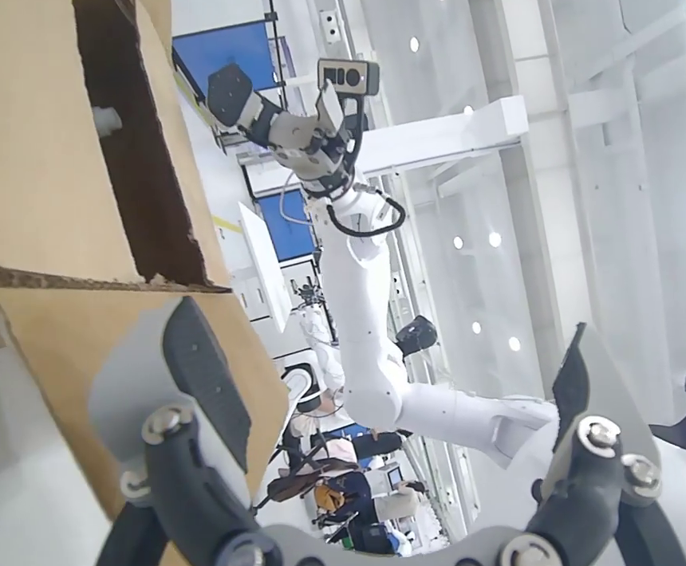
depth from camera for the spot at (442, 416)
[cm] Number only. 59.8
The spot at (138, 559) — depth in cm? Number only. 7.5
Give me the range from the camera to the spot at (65, 381). [cm] Number only. 11.8
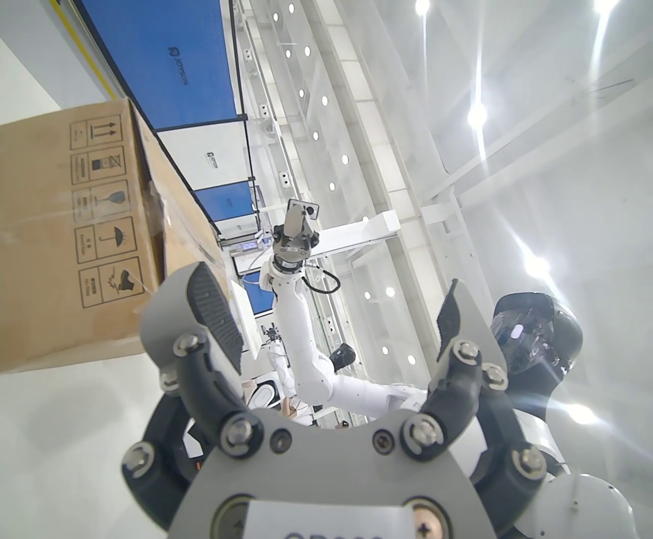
depth from camera for the spot at (204, 83)
[cm] Number only. 228.2
The spot at (117, 153) — depth in cm? Number only. 22.6
Give me the range from the camera to the spot at (477, 374). [cm] Number only. 7.4
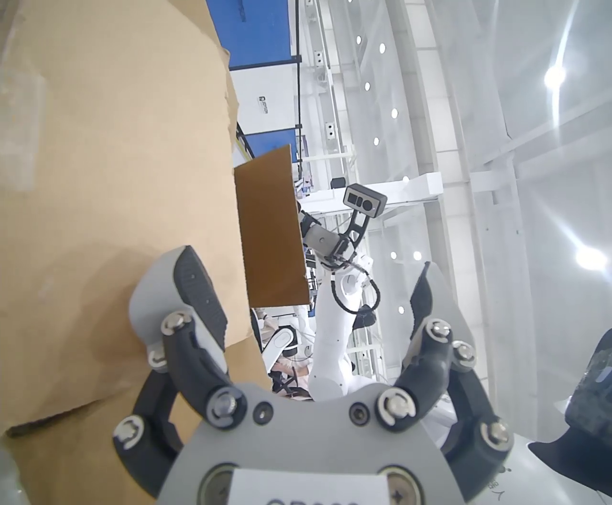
depth from camera for the spot at (477, 429)
[cm] Number only. 6.2
The spot at (466, 262) — depth in cm? Number only. 482.9
Give me the range from the camera to the spot at (254, 101). [cm] Number only. 308.4
